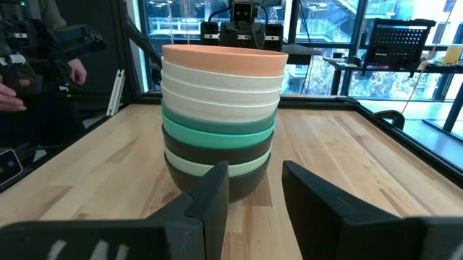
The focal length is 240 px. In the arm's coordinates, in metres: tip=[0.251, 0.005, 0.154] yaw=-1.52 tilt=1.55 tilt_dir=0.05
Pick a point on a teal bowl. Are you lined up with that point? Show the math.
Teal bowl: at (207, 140)
Spot straight below the gripper: below the picture
Offset right in the picture ≈ -0.038 m
Offset up in the picture ≈ 0.138 m
Picture right, in the arm's axes = (cos(yaw), sin(yaw)) = (cos(-1.52), sin(-1.52)) = (0.051, -0.999)
Picture up, in the arm's axes = (-sin(yaw), cos(yaw)) = (0.999, 0.051)
Move = offset right · picture right + offset up · picture up = -0.038 · (0.051, -0.999) + 0.138 · (0.999, 0.051) = (0.136, 0.045) m
New position = tip + move = (0.251, 0.005) + (0.136, 0.045) = (0.387, 0.050) m
Distance to move = √(0.136² + 0.045²) = 0.143 m
Lined up (within 0.02 m)? 0.143 ≥ 0.02, so no
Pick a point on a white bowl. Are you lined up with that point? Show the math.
White bowl: at (215, 80)
Spot straight below the gripper: below the picture
Offset right in the picture ≈ -0.030 m
Offset up in the picture ≈ 0.135 m
Picture right, in the arm's axes = (cos(yaw), sin(yaw)) = (cos(-1.52), sin(-1.52)) = (0.051, -0.999)
Picture up, in the arm's axes = (-sin(yaw), cos(yaw)) = (0.999, 0.051)
Move = offset right · picture right + offset up · picture up = -0.030 · (0.051, -0.999) + 0.135 · (0.999, 0.051) = (0.133, 0.037) m
New position = tip + move = (0.251, 0.005) + (0.133, 0.037) = (0.384, 0.042) m
Distance to move = √(0.133² + 0.037²) = 0.138 m
Lined up (within 0.02 m)? 0.138 ≥ 0.02, so no
